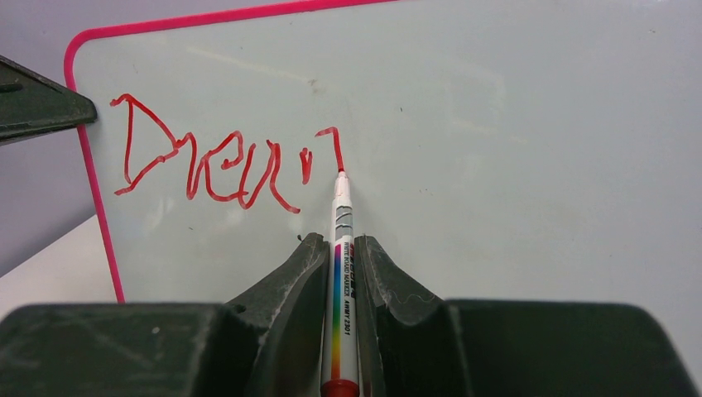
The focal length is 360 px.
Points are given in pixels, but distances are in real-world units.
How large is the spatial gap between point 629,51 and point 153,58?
0.837ft

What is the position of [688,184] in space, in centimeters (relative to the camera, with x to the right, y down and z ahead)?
(16.8, -0.7, 17.6)

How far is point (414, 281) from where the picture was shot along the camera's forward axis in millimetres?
94

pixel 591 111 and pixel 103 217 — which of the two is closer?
pixel 591 111

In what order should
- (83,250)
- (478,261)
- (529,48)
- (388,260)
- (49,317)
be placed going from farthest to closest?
1. (83,250)
2. (478,261)
3. (529,48)
4. (388,260)
5. (49,317)

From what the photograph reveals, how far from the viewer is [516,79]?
180 mm

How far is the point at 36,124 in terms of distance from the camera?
20.8 cm

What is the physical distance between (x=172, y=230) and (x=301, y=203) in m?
0.094

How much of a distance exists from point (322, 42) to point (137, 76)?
11.8 centimetres

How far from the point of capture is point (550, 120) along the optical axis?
7.14 inches

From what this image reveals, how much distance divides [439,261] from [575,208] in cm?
7.7

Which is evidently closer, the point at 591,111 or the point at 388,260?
the point at 388,260

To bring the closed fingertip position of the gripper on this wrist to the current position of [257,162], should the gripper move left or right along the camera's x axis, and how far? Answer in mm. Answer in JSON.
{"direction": "left", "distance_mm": 52}

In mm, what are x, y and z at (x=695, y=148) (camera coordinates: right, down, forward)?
(168, -24, 172)

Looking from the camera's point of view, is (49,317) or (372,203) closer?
(49,317)

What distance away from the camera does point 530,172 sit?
0.189 m

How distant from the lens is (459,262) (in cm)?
20.7

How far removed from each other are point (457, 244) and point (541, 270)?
0.158 ft

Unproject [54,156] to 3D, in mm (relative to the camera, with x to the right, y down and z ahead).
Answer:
(-387, -54, 467)

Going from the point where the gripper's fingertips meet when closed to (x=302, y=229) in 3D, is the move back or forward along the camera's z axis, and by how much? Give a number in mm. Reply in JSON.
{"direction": "forward", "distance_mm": 72}

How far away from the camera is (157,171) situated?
23.2 centimetres

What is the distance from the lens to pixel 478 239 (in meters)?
0.202

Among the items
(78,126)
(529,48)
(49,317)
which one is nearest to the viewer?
(49,317)

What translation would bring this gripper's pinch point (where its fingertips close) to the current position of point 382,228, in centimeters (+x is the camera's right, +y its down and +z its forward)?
(2.3, 0.0, 6.2)

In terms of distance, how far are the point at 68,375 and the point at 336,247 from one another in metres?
0.116

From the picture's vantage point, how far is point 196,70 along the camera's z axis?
211 mm

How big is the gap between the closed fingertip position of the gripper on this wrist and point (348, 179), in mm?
65
